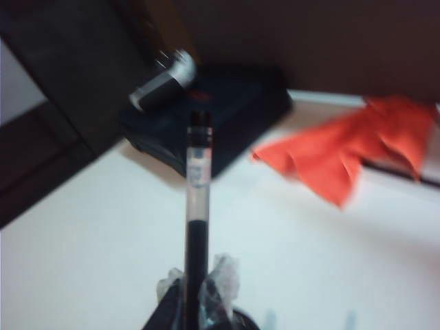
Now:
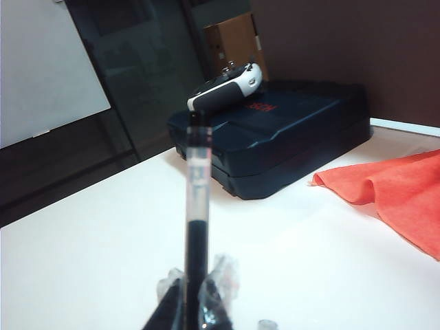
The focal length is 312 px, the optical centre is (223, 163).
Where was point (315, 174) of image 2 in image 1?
[254, 152]
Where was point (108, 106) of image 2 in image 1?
[46, 100]
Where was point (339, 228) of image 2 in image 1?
[273, 194]
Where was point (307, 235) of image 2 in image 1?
[251, 204]
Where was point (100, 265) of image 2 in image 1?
[87, 262]
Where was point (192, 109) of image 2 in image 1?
[139, 108]
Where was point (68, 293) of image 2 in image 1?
[66, 290]
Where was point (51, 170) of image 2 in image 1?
[0, 176]
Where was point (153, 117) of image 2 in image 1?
[95, 101]
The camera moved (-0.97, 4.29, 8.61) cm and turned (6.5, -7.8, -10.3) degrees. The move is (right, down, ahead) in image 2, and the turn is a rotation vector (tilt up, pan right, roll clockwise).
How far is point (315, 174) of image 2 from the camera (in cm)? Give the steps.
In image 1: (254, 152)
Lens distortion: small
Corrected for the turn = (254, 152) rotated by (-6.5, 7.8, 10.3) degrees = (296, 197)
Shift in y = 197 - 174 = 23 px
Pixels from centre = 197 - 163 = 34 px
Depth = (focal length * move down - pixels from centre * move ahead) / shift = (312 * 4.29 - 34 * 8.61) / 23 = (1338.48 - 292.74) / 23 = 1045.74 / 23 = 45.5 cm
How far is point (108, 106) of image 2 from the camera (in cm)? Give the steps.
In image 1: (46, 100)
Lens distortion: small
Corrected for the turn = (46, 100) rotated by (-6.5, 7.8, 10.3) degrees = (111, 114)
Shift in y = 114 - 106 = 8 px, too small to triangulate
Depth ~ 232.5 cm
